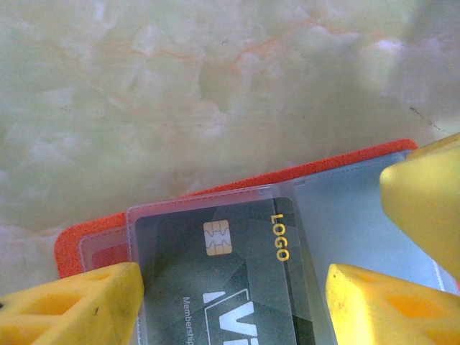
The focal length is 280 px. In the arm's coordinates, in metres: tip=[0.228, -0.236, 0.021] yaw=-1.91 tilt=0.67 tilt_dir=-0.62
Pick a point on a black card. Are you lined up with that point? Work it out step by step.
Black card: pixel (223, 272)
Going straight down, the gripper lands at: (233, 260)
Gap right in the picture: about -0.004 m
Gap up in the picture: about -0.004 m
Picture right, in the arm's axes = (cos(yaw), sin(yaw)) = (cos(-1.91), sin(-1.91)) = (-0.333, -0.943)
Picture up, in the arm's axes = (-sin(yaw), cos(yaw)) = (0.943, -0.333)
Move = gap right * picture right + gap up * picture up = -0.004 * (-0.333, -0.943) + (-0.004) * (0.943, -0.333) = (-0.002, 0.005) m
New position = tip + move = (0.228, -0.236) + (-0.002, 0.005) = (0.226, -0.231) m
Length of the move = sqrt((-0.002)^2 + 0.005^2) = 0.005 m
Lined up (within 0.02 m)? 0.005 < 0.02, so yes
